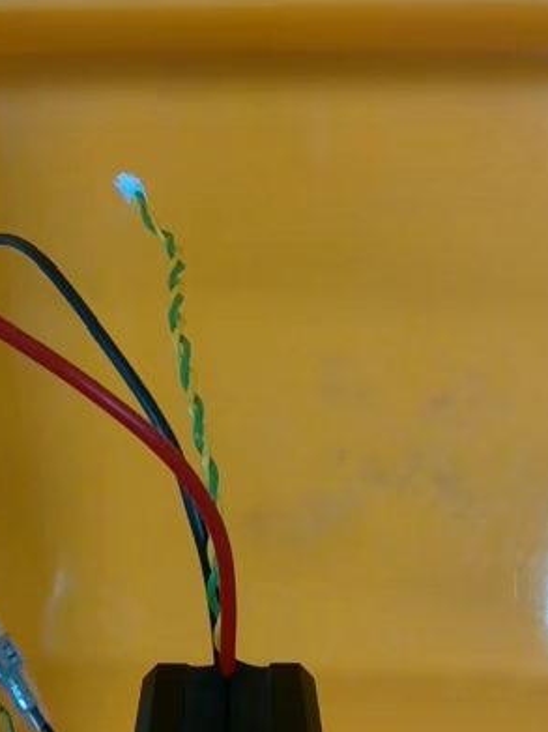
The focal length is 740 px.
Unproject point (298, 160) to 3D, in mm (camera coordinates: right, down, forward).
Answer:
(7, -63, 222)

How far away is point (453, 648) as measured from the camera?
0.286 metres

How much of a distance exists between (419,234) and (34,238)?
0.122m

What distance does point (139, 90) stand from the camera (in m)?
0.215

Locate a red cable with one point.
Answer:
(118, 409)

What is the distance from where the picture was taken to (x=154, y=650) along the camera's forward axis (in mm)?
287

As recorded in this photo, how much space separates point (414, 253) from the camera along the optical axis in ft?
0.764

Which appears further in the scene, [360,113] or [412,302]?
[412,302]

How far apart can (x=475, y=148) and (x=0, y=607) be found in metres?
0.235

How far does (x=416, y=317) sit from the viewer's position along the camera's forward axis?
240 mm

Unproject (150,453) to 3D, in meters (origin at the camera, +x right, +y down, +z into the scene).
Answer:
(-0.043, 0.030, 0.257)

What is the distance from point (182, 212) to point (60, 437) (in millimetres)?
90

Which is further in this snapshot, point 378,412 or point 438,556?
point 438,556

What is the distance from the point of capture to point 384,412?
252 mm

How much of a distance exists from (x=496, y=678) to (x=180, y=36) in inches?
10.04

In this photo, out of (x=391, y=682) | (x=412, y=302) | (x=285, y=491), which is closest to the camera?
(x=412, y=302)

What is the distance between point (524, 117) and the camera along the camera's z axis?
21.9 cm

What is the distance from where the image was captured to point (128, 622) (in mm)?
282
